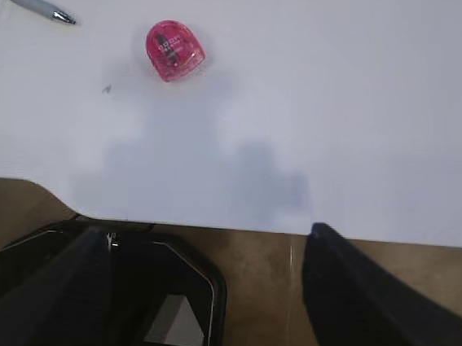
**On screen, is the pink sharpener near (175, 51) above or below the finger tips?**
above

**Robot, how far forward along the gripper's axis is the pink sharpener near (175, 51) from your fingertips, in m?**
0.192 meters

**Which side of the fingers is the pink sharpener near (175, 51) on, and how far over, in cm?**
left by 1.6 centimeters

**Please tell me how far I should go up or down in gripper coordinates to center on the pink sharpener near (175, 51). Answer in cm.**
up by 2.0 centimeters

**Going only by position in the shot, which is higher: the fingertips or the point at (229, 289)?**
the fingertips

